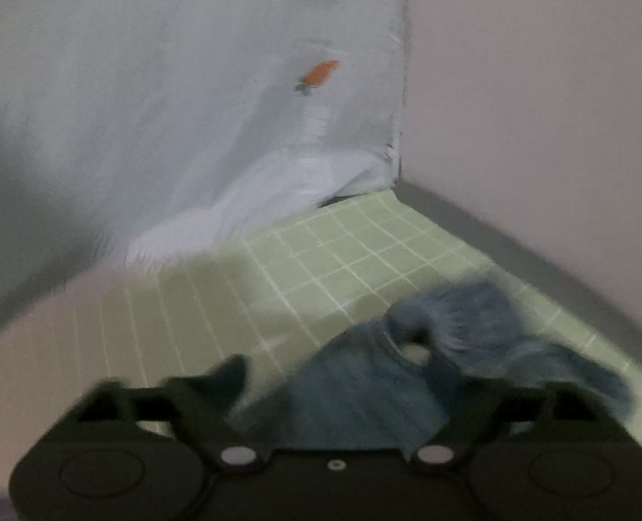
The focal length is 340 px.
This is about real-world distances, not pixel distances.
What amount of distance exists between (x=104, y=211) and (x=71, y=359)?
0.534 feet

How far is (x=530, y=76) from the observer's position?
0.241 m

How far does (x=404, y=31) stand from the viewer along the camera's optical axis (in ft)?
1.106

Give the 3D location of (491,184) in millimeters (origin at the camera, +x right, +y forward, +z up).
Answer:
(190, 335, 88)

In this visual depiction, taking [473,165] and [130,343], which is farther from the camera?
[473,165]

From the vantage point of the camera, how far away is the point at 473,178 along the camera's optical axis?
353 millimetres

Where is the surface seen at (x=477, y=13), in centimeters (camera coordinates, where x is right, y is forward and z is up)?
(15.7, 25.0, 26.3)

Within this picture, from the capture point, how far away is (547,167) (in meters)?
0.267

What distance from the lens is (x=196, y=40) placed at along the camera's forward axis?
277mm

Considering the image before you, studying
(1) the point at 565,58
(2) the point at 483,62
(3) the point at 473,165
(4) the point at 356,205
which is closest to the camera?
(1) the point at 565,58

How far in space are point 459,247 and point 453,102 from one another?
169mm

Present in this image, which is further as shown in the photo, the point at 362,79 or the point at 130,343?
the point at 362,79

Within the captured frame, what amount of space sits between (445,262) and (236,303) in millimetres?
215

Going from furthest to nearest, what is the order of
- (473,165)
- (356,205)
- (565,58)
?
1. (356,205)
2. (473,165)
3. (565,58)

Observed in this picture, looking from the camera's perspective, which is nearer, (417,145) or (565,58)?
(565,58)

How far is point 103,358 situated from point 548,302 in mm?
433

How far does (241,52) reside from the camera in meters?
0.311

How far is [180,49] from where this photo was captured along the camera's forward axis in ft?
0.895

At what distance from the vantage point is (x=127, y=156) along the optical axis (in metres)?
0.303

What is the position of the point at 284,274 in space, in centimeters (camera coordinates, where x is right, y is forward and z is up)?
(-3.6, 33.5, -1.4)

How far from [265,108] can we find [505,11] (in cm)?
29.2

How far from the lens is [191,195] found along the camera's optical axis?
375 mm

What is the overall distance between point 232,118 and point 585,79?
1.212ft
